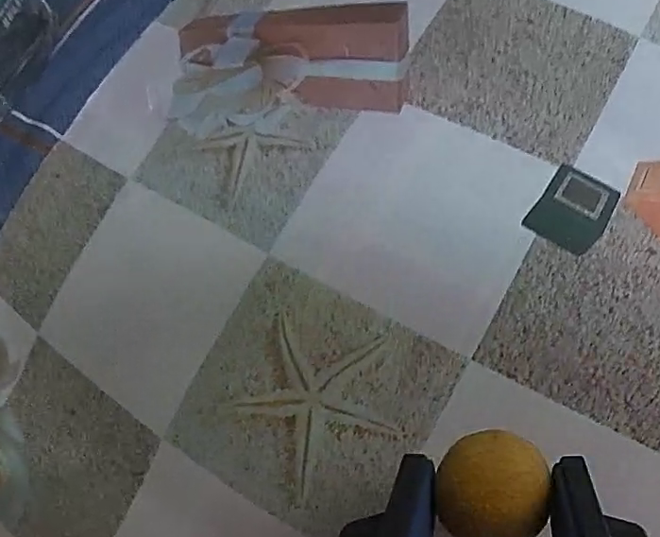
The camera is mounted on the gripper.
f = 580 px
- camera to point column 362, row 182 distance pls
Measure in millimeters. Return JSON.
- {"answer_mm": 172}
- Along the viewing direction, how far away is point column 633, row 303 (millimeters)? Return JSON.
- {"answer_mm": 138}
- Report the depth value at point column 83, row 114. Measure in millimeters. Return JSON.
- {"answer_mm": 221}
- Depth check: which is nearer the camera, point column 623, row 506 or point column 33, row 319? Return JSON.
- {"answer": "point column 623, row 506"}
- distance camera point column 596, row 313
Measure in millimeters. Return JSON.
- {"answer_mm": 140}
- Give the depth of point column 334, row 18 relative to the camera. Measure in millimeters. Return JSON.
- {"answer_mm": 200}
